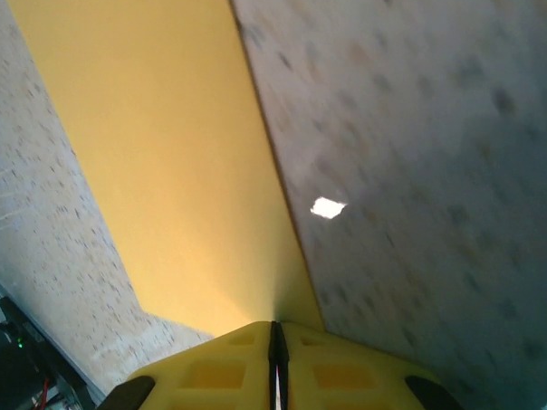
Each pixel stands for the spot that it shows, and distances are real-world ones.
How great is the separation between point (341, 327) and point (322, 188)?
0.107ft

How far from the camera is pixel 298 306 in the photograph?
0.276 ft

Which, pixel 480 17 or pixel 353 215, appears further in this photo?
pixel 353 215

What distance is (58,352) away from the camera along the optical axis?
0.349 metres

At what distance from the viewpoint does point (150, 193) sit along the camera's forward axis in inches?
4.25

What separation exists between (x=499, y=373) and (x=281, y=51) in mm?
65

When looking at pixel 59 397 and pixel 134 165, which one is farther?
pixel 59 397

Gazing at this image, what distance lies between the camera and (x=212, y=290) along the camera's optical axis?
0.107 meters

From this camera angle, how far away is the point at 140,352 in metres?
0.177

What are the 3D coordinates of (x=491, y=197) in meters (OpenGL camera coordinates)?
(0.030, 0.001, -0.049)

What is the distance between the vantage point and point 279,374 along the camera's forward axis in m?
0.080

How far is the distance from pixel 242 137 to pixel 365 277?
0.123ft

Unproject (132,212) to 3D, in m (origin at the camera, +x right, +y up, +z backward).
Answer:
(-0.048, -0.002, -0.121)

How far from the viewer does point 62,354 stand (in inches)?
13.43

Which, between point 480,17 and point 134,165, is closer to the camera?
point 480,17

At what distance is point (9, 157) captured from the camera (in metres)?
0.189

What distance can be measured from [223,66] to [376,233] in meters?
0.043

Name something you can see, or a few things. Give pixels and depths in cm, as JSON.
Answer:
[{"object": "paper", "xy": [165, 150], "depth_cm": 9.4}]
